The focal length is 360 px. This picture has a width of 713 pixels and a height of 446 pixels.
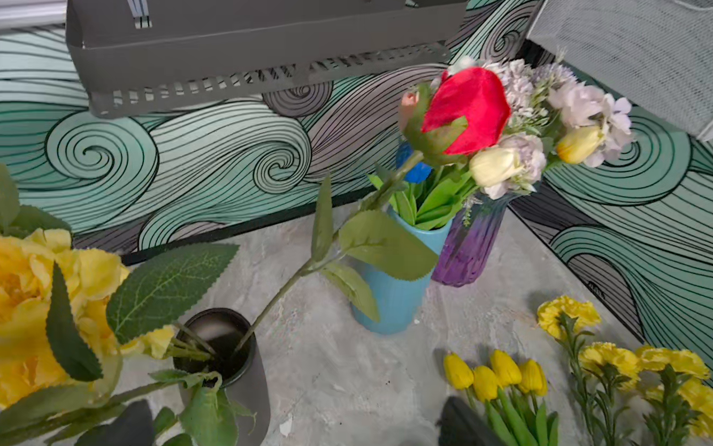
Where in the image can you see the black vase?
(253, 378)

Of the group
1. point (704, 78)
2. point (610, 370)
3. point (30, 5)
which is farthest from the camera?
point (610, 370)

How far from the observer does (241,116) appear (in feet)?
1.763

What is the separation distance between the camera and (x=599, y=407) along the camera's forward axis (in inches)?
22.05

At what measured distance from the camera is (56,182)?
0.447 metres

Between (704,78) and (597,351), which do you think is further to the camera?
(597,351)

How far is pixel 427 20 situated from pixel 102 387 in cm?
40.6

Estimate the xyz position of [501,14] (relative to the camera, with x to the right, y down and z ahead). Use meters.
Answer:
(0.237, -0.331, 0.645)

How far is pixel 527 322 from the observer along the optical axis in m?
0.642

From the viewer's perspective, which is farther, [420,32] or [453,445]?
[420,32]

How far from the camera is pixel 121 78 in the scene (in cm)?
26.7

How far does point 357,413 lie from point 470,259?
10.75 inches

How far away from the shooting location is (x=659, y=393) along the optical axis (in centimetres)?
55.7

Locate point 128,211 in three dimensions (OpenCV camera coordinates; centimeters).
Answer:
(-37.8, -1.8, 54.0)

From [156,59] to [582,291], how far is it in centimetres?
72.9

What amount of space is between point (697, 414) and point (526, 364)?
195mm

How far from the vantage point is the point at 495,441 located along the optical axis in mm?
84

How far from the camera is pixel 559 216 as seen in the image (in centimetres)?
78.9
